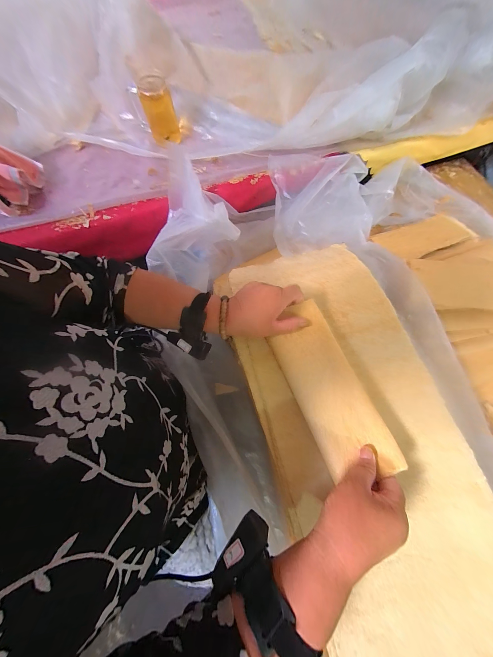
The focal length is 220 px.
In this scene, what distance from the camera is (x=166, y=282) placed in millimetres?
341

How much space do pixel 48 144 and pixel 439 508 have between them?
1.113m

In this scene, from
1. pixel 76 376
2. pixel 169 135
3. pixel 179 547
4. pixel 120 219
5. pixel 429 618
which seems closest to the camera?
pixel 76 376

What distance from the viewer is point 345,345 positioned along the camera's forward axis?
366mm

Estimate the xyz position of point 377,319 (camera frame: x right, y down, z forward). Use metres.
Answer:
(0.229, -0.016, 0.376)

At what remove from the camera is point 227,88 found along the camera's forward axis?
0.644 metres

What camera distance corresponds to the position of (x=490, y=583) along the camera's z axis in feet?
0.845

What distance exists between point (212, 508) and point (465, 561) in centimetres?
36.8

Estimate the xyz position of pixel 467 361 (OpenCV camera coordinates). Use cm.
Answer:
(48.7, 7.2, 47.6)

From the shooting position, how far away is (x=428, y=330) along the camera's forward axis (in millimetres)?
434

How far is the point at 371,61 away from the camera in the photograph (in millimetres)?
554

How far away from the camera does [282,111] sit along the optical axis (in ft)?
2.052

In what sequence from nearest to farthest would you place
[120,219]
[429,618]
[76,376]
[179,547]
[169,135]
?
[76,376] → [429,618] → [179,547] → [120,219] → [169,135]

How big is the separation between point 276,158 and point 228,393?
60.4 cm

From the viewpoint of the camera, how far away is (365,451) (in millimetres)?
285

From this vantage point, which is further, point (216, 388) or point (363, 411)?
point (216, 388)

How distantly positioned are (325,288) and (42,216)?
67.0 cm

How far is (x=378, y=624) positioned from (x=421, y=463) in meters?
0.191

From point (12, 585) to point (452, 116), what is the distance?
1182 mm

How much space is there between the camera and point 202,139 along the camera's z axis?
24.02 inches

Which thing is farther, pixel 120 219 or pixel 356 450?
pixel 120 219

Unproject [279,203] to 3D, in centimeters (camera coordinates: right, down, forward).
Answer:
(8.5, -32.4, 55.8)

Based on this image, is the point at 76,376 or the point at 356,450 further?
the point at 356,450
